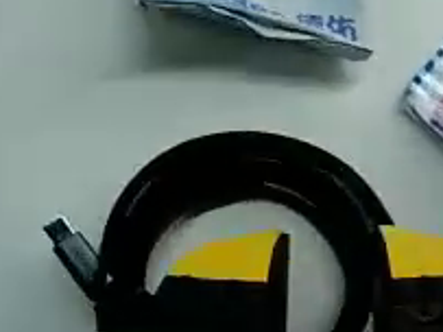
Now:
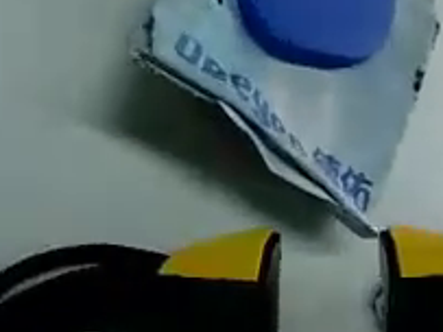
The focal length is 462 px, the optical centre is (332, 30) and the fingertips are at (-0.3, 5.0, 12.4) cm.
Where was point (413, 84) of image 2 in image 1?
out of view
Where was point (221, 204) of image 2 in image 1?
[242, 78]
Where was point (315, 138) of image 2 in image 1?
[293, 7]
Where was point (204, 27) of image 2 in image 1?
out of view
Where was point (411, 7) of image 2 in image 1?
out of view
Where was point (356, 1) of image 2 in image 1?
out of view
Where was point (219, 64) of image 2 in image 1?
out of view
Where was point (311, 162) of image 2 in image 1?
[296, 22]
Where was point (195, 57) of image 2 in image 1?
out of view
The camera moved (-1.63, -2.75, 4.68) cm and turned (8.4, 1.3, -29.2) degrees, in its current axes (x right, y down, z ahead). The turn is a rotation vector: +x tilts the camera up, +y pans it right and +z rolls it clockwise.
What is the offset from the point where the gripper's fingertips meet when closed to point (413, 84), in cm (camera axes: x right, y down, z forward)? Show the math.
Same point in image 1: out of view, so can't triangulate
Estimated depth ≈ 20.5 cm
Right of the camera = (x - centre x) * depth / focal length = (413 - 332) * 20.5 / 462 = 3.6 cm
Down from the camera = (y - centre y) * depth / focal length = (84 - 30) * 20.5 / 462 = 2.4 cm
Offset = (right, down, depth) - fingertips = (3.6, 2.4, 20.5) - (-0.3, 5.0, 12.4) = (3.9, -2.6, 8.1) cm
Would the fingertips close on that exact spot? no
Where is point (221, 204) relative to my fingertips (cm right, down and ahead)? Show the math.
Same point in image 1: (242, 78)
Lens distortion: too large to triangulate
Estimated depth ≈ 13.5 cm
Right of the camera ≈ -3.5 cm
Down from the camera ≈ 5.5 cm
Offset = (right, down, depth) - fingertips = (-3.5, 5.5, 13.5) - (-0.3, 5.0, 12.4) = (-3.2, 0.5, 1.1) cm
Would the fingertips close on that exact spot? maybe
